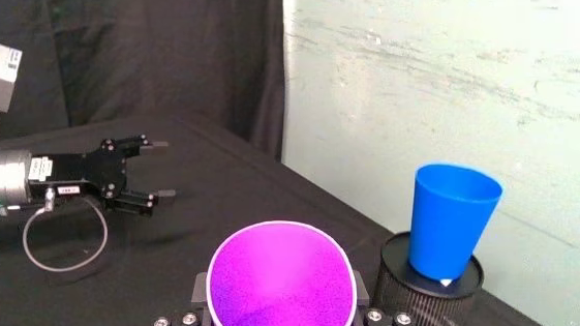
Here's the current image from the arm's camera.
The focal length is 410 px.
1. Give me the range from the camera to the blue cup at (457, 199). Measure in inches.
11.4
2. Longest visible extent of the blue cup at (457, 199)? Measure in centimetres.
9.5
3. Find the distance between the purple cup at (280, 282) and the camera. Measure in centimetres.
17.0
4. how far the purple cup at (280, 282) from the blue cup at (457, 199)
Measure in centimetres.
18.2
